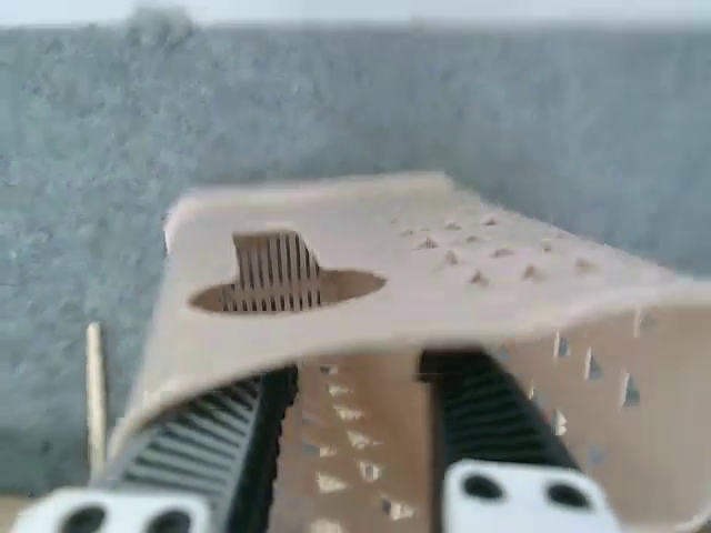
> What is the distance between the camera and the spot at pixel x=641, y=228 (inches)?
Its depth is about 10.3 inches.
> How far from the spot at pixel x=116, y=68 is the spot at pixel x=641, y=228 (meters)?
Straight line: 0.270 meters.
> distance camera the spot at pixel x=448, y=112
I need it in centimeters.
It's about 24.2 centimeters away.
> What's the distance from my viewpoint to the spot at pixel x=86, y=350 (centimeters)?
24.9 centimeters or so.
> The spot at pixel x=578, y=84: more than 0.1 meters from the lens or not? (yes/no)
Yes
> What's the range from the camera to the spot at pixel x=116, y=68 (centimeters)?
It's 23.6 centimeters away.
